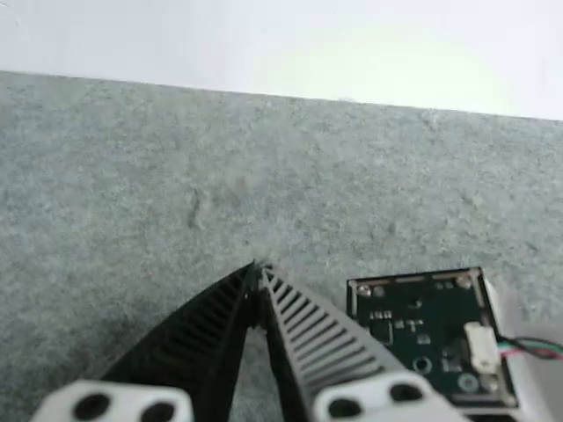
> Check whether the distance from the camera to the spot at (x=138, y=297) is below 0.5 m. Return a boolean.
true
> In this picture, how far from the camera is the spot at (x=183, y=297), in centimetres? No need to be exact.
23 cm
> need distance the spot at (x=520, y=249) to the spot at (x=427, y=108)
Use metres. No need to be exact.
0.21 m
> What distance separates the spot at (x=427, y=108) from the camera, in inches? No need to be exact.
17 in
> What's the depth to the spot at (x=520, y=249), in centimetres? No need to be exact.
28 cm
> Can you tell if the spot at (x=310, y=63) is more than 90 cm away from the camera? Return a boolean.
false
